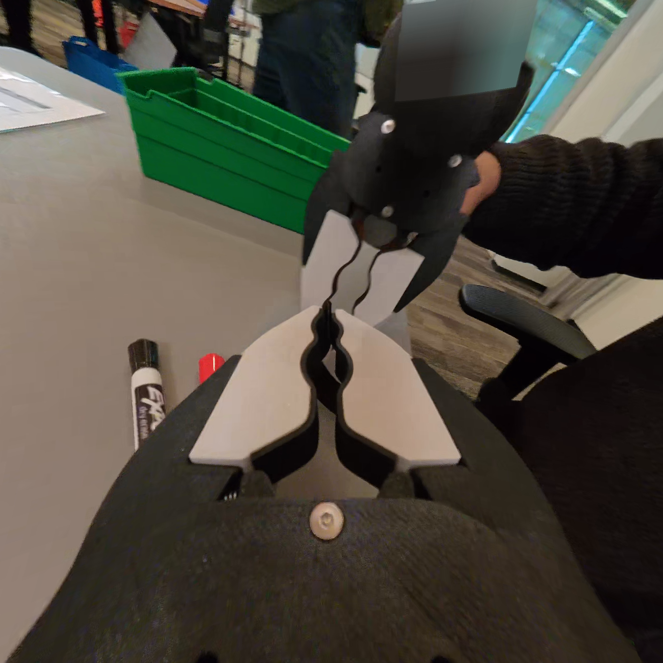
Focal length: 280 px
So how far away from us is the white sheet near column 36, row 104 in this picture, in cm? 39.0 centimeters
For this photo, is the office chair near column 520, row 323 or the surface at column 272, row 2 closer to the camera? the office chair near column 520, row 323
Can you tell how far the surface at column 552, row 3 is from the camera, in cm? 408.7 centimeters
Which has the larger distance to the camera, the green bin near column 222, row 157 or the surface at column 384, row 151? the green bin near column 222, row 157
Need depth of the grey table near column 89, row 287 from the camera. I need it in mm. 231 millimeters
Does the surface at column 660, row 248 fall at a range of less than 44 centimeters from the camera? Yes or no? yes
